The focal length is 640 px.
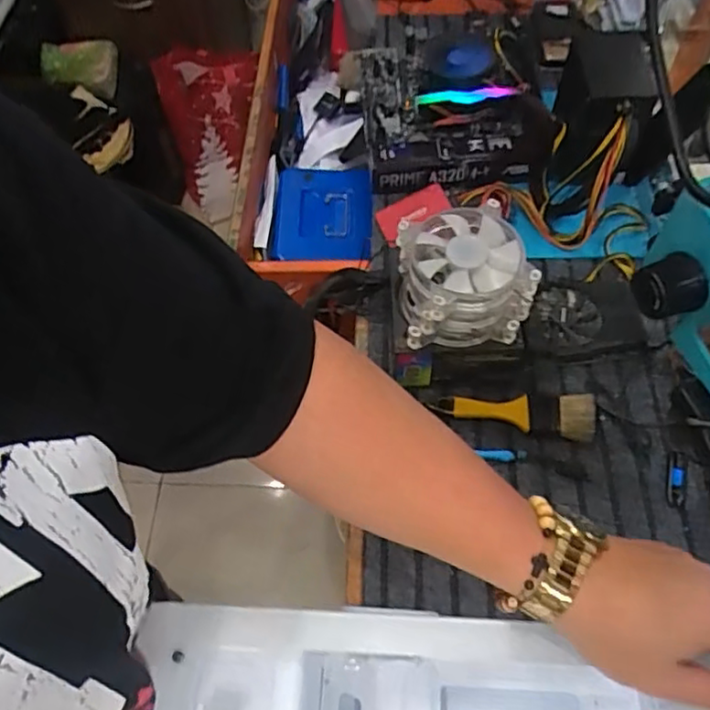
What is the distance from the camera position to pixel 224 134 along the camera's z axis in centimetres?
178.4

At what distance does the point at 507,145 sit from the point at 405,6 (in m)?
0.415

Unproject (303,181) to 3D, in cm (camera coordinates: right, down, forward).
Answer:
(-8.7, -29.3, 108.3)

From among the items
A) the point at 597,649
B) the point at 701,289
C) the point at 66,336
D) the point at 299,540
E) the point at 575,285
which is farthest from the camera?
the point at 299,540

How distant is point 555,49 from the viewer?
1.060m

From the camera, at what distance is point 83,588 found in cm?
28.6

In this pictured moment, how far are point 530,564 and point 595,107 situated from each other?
26.69 inches

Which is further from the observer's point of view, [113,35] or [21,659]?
[113,35]

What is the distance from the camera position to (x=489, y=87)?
88.4 centimetres

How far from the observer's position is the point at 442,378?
76.2cm

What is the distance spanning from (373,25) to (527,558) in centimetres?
109.5

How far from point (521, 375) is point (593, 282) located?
0.576 feet

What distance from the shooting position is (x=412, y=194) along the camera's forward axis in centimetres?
91.1

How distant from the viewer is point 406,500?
0.396m

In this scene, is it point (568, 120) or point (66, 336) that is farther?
point (568, 120)

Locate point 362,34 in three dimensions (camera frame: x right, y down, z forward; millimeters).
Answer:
(15, -624, 1248)

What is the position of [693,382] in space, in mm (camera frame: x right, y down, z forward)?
(324, 27, 615)

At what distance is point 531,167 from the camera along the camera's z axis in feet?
3.058

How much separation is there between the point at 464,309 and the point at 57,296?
47.8 cm

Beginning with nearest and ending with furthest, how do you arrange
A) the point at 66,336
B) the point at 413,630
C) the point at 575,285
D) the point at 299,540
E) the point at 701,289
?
the point at 66,336 → the point at 413,630 → the point at 701,289 → the point at 575,285 → the point at 299,540

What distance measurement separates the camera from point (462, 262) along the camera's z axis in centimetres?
67.2

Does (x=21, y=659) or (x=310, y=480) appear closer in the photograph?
(x=21, y=659)

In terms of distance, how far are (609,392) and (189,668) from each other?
1.880 ft
